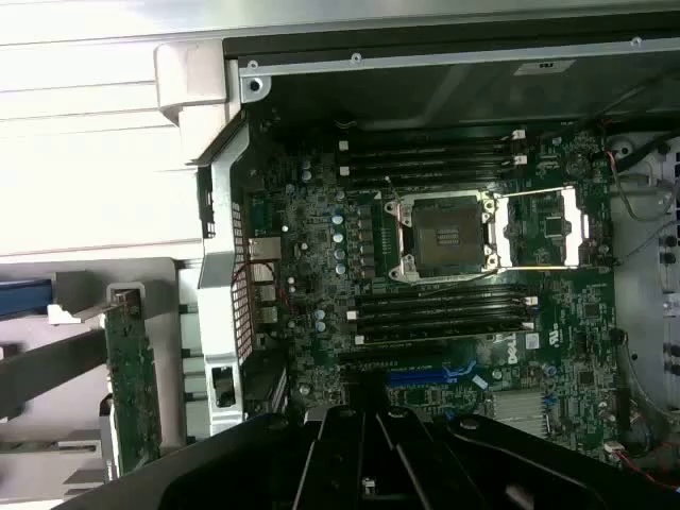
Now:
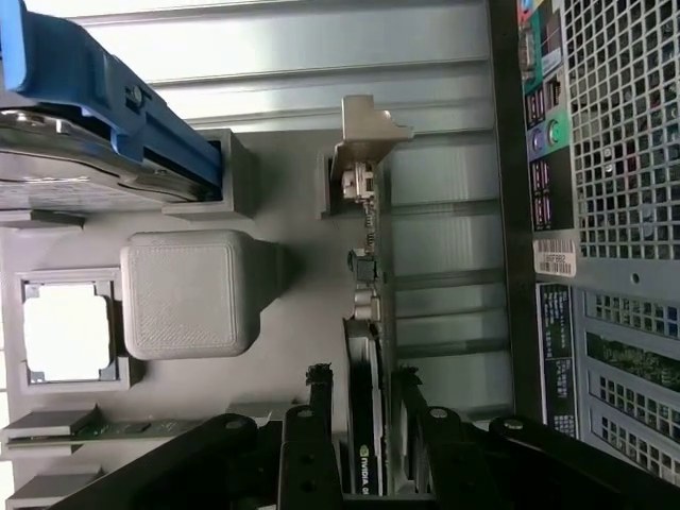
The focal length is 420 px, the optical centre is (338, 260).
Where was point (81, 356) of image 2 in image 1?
out of view
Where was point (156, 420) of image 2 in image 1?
[26, 440]
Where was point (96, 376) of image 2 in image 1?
out of view
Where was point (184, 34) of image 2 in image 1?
[47, 194]
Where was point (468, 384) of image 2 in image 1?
hidden
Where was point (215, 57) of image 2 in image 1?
[66, 208]
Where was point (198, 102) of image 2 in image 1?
[56, 237]
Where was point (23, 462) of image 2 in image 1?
out of view
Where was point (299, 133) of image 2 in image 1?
[117, 258]
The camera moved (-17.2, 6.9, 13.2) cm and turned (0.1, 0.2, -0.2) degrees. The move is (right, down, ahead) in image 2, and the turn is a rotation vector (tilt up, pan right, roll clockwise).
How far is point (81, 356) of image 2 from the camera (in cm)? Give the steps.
In image 1: out of view, so can't triangulate
Depth: about 21.7 cm
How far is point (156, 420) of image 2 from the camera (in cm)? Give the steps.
In image 1: (26, 440)
Lens distortion: small
With the camera's turn undone = (26, 440) rotated by (-0.1, -0.2, 0.2) degrees = (23, 440)
Disparity in x = 23 - 156 = -133 px
Pixels from centre = 23 - 338 = -315 px
Depth = (focal length * move right - pixels from centre * move ahead) / disparity = (420 * (-17.2) - (-315) * 13.2) / (-133) = (-7224 - (-4158)) / (-133) = -3066 / (-133) = 23.1 cm
